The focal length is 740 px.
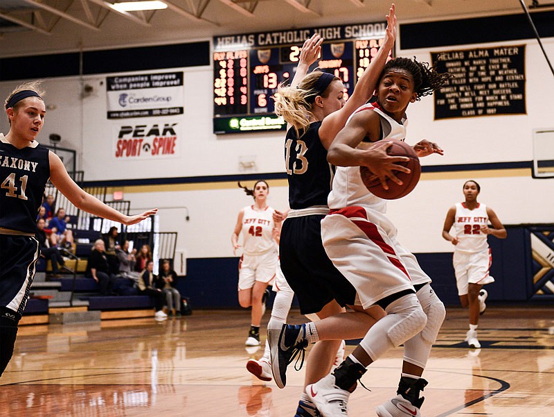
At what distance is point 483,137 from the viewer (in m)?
16.4

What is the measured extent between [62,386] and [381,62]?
11.5 ft

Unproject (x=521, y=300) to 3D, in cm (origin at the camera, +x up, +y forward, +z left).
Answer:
(-195, 1576, -521)

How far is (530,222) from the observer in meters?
15.9

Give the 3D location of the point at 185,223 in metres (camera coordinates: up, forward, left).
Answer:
(-0.38, 18.38, 2.29)

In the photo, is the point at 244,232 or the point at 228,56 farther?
the point at 228,56

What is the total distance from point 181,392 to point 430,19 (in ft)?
44.6

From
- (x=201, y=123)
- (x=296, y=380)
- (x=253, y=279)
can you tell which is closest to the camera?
(x=296, y=380)

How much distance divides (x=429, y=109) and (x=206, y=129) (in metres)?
5.42

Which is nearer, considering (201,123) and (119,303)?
(119,303)

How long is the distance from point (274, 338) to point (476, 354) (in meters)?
4.14

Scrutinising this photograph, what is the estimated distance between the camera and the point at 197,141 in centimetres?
1831

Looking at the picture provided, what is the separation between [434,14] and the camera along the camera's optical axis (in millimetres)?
16766

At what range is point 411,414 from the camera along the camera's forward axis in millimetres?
3438

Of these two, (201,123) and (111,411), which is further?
(201,123)

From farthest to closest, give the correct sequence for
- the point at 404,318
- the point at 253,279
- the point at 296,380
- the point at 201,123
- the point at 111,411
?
the point at 201,123, the point at 253,279, the point at 296,380, the point at 111,411, the point at 404,318

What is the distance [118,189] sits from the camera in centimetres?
1891

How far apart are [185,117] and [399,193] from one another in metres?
15.6

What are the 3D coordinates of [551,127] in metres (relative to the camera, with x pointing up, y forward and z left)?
(1.76, 16.00, -5.95)

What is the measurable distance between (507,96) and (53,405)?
44.9 ft

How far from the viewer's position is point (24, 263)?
12.1 ft

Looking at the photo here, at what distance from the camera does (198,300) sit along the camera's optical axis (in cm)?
1802

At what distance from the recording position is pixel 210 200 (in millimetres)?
18188
